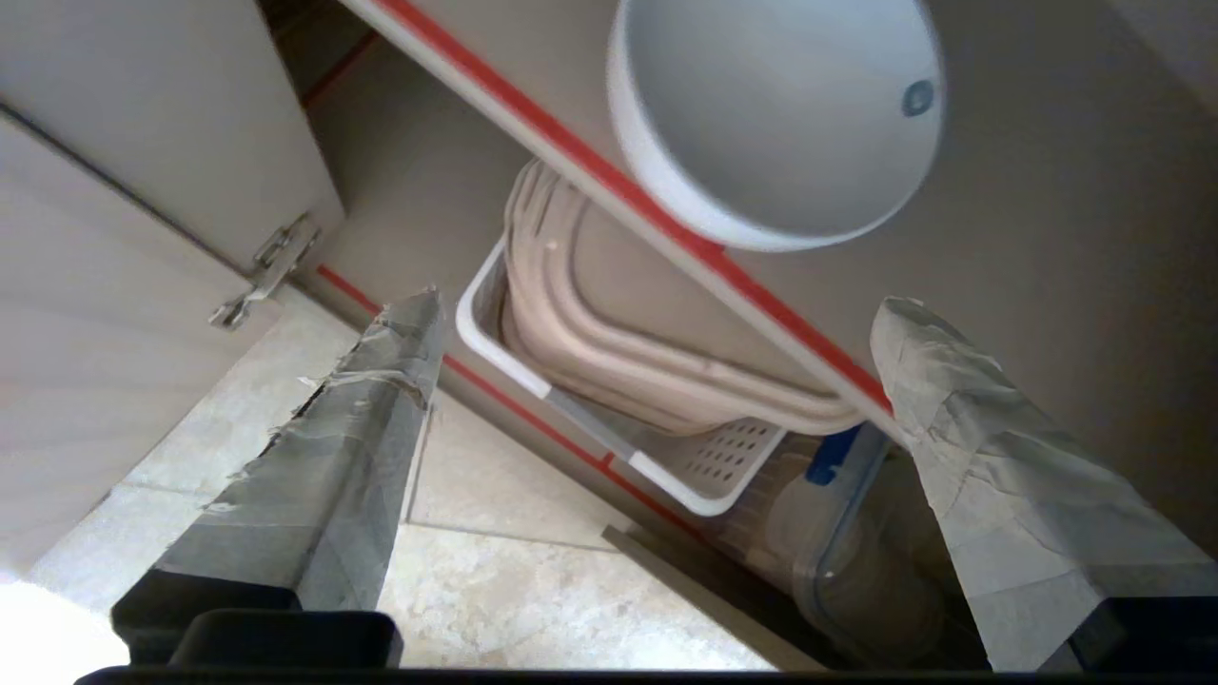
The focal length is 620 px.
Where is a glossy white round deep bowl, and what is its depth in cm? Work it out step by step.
Position in the image: (775, 93)
Edges: (614, 125), (941, 125)
Apparent size = 941 - 614 = 327 px
Real size ~ 11.0 cm
Distance = focal length * real size / apparent size = 620 * 11.0 / 327 = 20.9 cm
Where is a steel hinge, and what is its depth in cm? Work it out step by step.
Position in the image: (281, 253)
Edges: (216, 325), (310, 221)
Apparent size = sqrt((310 - 216)**2 + (325 - 221)**2) = 140 px
Real size ~ 10.7 cm
Distance = focal length * real size / apparent size = 620 * 10.7 / 140 = 47.4 cm
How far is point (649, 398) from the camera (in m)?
0.447
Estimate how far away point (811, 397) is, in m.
0.353
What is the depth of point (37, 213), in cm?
24.4
